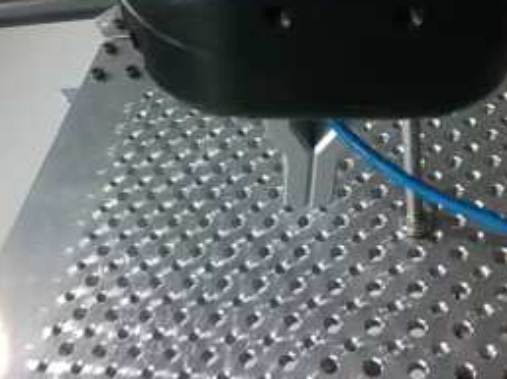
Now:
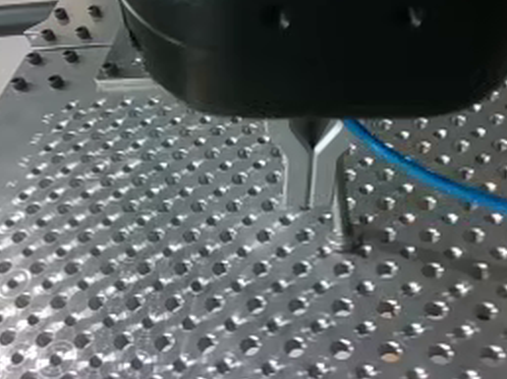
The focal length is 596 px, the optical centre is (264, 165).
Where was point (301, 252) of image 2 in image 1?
[376, 237]
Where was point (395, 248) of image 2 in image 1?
[466, 234]
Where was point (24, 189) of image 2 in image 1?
[114, 177]
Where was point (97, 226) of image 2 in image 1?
[183, 212]
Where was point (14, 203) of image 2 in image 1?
[105, 190]
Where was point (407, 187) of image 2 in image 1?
[476, 174]
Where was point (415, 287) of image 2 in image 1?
[485, 271]
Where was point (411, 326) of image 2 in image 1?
[482, 307]
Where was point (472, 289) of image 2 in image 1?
out of view
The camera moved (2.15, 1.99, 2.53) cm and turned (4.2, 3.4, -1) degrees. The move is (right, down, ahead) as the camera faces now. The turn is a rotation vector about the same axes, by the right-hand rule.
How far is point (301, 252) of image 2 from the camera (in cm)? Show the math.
Same point in image 1: (376, 237)
Lens distortion: small
Corrected for the turn = (376, 237) rotated by (-4.2, -3.4, 1) degrees = (339, 283)
Disparity in x = 339 - 301 = 38 px
Pixels from centre = 339 - 264 = 75 px
Depth = (focal length * move right - pixels from centre * move ahead) / disparity = (596 * 2.15 - 75 * 2.53) / 38 = (1281.4 - 189.75) / 38 = 1091.65 / 38 = 28.7 cm
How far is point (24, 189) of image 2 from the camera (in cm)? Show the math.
Same point in image 1: (114, 177)
Lens distortion: small
Corrected for the turn = (114, 177) rotated by (-4.2, -3.4, 1) degrees = (74, 218)
Disparity in x = 74 - 24 = 50 px
Pixels from centre = 74 - 264 = -190 px
Depth = (focal length * move right - pixels from centre * move ahead) / disparity = (596 * 2.15 - (-190) * 2.53) / 50 = (1281.4 - (-480.7)) / 50 = 1762.1 / 50 = 35.2 cm
